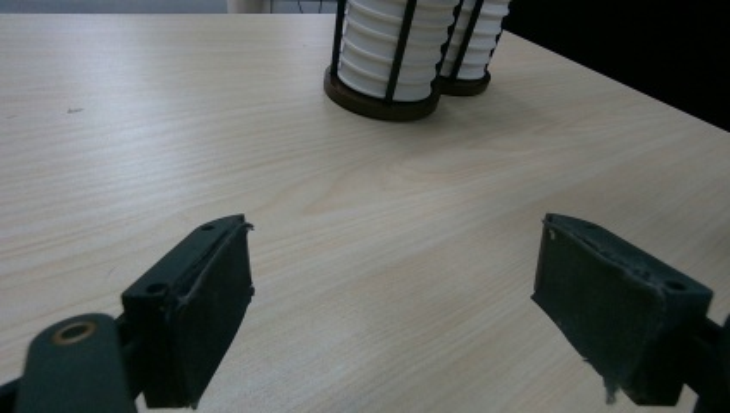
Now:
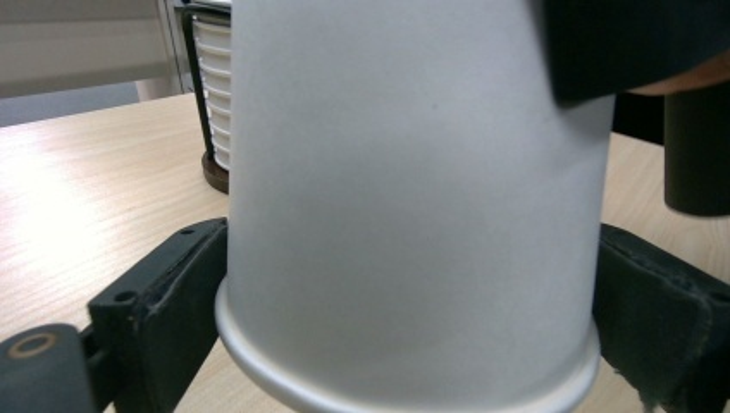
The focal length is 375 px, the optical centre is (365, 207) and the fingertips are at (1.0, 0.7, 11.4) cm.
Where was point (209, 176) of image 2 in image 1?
[329, 89]
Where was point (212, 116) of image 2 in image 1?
[348, 31]
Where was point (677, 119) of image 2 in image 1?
out of view
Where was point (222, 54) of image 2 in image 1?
out of view
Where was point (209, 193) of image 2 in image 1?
[325, 105]
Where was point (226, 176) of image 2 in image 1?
[346, 91]
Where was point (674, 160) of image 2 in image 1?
out of view
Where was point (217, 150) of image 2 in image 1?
[342, 66]
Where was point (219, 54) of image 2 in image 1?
out of view
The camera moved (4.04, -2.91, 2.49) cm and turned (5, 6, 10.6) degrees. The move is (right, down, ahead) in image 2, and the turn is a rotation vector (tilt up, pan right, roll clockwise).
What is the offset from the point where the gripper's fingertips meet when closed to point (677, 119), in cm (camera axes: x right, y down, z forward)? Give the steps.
Same point in image 1: out of view, so can't triangulate
Depth by eye ~ 13.4 cm
Right of the camera ~ 11.3 cm
Down from the camera ~ -3.2 cm
From the fingertips = (right, down, depth) - fingertips = (11.3, -3.2, 13.4) - (1.0, 0.7, 11.4) = (10.3, -3.9, 2.0) cm
Would closing now pinch that exact spot? no
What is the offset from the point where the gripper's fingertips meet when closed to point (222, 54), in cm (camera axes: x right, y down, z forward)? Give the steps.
Same point in image 1: out of view, so can't triangulate
Depth by eye ~ 24.0 cm
Right of the camera = (x - centre x) * depth / focal length = (222 - 365) * 24.0 / 375 = -9.2 cm
Down from the camera = (y - centre y) * depth / focal length = (54 - 207) * 24.0 / 375 = -9.8 cm
From the fingertips = (right, down, depth) - fingertips = (-9.2, -9.8, 24.0) - (1.0, 0.7, 11.4) = (-10.2, -10.5, 12.6) cm
Would closing now pinch that exact spot? no
